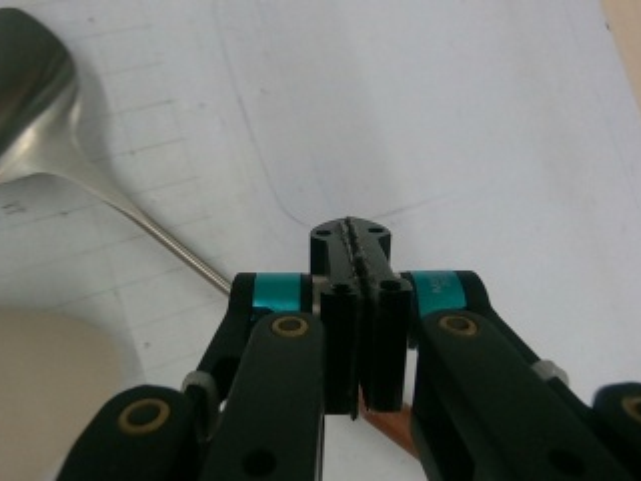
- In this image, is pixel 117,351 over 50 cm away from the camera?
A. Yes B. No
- B.
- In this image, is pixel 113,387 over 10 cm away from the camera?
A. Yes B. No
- A.
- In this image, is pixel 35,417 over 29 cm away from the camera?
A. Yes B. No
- B.
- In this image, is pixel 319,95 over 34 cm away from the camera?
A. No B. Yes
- A.
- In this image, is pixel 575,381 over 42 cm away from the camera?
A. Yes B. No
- B.
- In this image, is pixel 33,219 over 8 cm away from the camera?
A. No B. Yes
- B.
